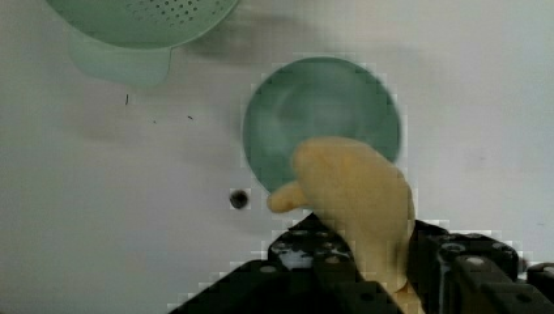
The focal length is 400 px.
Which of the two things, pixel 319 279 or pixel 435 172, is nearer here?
pixel 319 279

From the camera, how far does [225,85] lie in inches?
15.56

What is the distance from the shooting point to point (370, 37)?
1.338 feet

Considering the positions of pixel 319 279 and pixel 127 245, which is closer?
pixel 319 279

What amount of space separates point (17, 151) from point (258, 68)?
239 mm

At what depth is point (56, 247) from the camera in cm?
35.8

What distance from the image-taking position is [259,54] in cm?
40.5

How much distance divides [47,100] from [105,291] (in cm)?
18.8

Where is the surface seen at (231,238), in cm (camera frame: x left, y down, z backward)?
(4.6, 7.8, -36.4)

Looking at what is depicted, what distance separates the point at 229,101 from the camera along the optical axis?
0.392 m

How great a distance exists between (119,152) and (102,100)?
0.179ft

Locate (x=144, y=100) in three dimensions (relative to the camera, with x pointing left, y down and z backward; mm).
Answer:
(133, -50, -387)

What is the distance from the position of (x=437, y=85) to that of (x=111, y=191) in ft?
1.074

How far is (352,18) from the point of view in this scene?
0.411m

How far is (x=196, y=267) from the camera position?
14.01 inches

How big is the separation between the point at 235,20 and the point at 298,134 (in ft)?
0.446

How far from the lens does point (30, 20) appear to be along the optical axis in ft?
1.300

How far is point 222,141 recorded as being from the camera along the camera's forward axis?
1.261 ft

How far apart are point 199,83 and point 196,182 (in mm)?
97

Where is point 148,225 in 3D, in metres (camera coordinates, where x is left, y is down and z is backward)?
(0.121, 0.065, -0.363)

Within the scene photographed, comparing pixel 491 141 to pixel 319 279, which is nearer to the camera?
pixel 319 279
